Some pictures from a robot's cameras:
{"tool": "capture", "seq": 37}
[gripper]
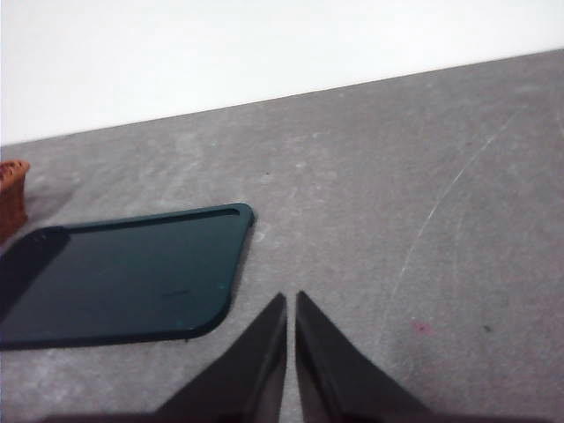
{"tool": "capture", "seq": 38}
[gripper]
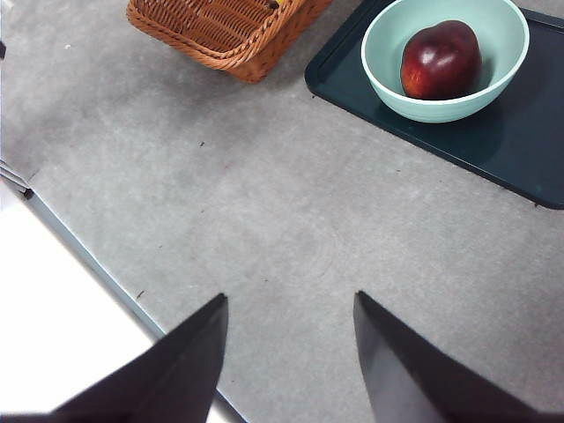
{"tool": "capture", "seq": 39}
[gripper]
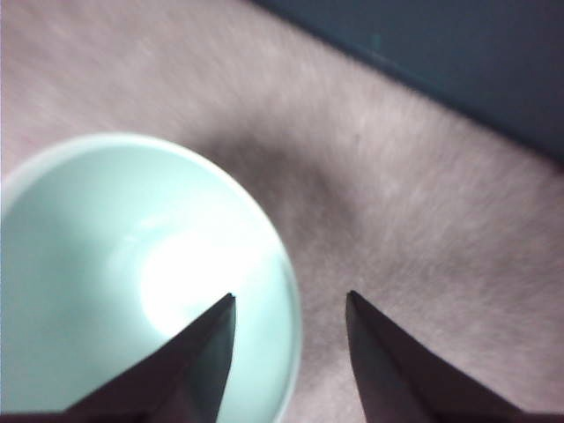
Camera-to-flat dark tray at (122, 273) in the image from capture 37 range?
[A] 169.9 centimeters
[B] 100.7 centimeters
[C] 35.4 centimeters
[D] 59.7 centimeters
[C]

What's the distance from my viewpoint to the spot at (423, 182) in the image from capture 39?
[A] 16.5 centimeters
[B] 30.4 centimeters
[A]

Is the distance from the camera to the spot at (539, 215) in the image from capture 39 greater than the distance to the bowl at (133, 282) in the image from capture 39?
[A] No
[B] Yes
[A]

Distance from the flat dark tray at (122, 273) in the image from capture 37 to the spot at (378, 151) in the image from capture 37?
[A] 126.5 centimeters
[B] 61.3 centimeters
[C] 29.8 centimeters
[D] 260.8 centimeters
[C]

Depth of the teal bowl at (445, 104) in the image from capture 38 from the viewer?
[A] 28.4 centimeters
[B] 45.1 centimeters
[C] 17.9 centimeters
[A]

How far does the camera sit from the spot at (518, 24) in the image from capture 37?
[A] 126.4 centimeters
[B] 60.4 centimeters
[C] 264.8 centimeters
[B]

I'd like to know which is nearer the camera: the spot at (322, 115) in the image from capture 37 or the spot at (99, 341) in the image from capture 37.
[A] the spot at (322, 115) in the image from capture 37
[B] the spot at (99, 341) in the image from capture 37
[B]

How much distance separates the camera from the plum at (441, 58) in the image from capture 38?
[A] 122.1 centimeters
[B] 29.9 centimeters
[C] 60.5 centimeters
[B]

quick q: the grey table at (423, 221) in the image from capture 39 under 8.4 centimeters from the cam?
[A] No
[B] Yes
[A]

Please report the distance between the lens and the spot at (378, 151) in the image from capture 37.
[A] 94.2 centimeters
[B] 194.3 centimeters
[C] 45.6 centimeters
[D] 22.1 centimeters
[C]

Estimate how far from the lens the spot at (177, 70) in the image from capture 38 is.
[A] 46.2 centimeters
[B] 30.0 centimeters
[A]

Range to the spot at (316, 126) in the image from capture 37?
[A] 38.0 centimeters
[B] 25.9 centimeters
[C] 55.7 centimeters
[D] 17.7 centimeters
[C]

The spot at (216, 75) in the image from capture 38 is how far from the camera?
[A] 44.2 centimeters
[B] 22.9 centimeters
[A]

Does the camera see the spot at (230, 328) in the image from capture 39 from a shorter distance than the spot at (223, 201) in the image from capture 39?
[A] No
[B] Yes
[B]

